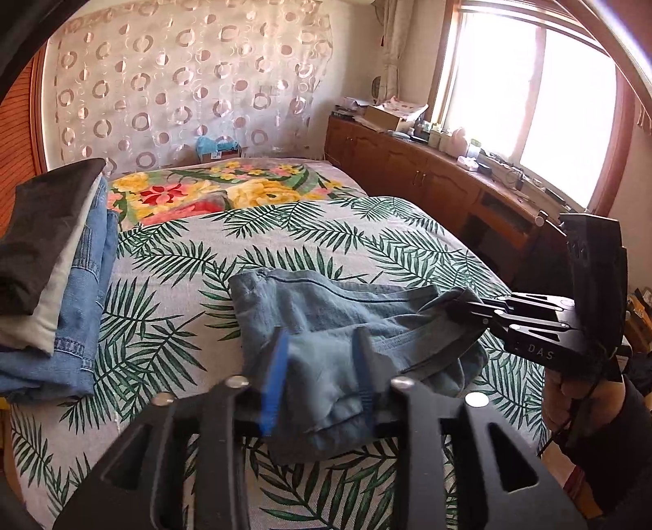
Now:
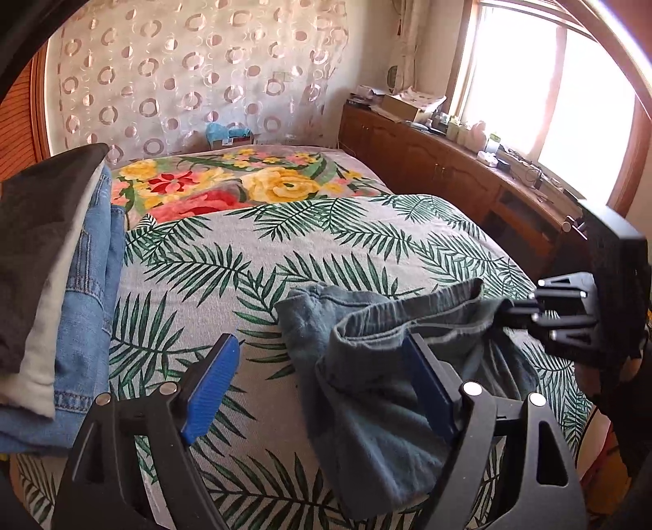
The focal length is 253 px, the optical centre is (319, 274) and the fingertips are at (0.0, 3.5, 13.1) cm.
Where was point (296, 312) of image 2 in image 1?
[243, 283]
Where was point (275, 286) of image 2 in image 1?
[234, 272]
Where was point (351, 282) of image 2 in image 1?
[298, 269]
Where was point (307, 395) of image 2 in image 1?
[249, 355]
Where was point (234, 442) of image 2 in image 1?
[187, 388]
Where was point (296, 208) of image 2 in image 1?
[261, 211]
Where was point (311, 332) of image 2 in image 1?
[254, 298]
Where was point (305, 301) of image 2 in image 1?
[251, 276]
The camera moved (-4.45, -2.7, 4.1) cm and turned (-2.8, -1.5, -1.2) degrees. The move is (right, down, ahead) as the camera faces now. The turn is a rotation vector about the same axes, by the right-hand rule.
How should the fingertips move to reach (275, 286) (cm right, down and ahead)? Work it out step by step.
In image 1: (234, 272)
Lens distortion: too large to triangulate
Depth: about 21.6 cm
Right of the camera = (x - centre x) * depth / focal length = (275 - 319) * 21.6 / 253 = -3.8 cm
Down from the camera = (y - centre y) * depth / focal length = (286 - 274) * 21.6 / 253 = 1.0 cm
From the fingertips = (right, down, depth) - fingertips = (-3.8, 1.0, 21.6) - (0.0, 3.5, 13.1) = (-3.8, -2.5, 8.5) cm
Would closing now pinch that exact spot? no
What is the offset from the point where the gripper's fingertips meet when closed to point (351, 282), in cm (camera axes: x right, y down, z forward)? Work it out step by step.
In image 1: (298, 269)
Lens distortion: small
With the camera's turn undone = (298, 269) rotated by (2.8, 1.5, 1.2) degrees = (305, 256)
Parallax in x = 305 - 351 = -46 px
Pixels from centre = 305 - 319 = -14 px
Depth = (focal length * move right - pixels from centre * move ahead) / parallax = (253 * (-4.45) - (-14) * 4.1) / (-46) = (-1125.85 - (-57.4)) / (-46) = -1068.45 / (-46) = 23.2 cm
Right of the camera = (x - centre x) * depth / focal length = (351 - 319) * 23.2 / 253 = 2.9 cm
Down from the camera = (y - centre y) * depth / focal length = (282 - 274) * 23.2 / 253 = 0.7 cm
From the fingertips = (right, down, depth) - fingertips = (2.9, 0.7, 23.2) - (0.0, 3.5, 13.1) = (2.9, -2.8, 10.1) cm
Would closing now pinch that exact spot? no
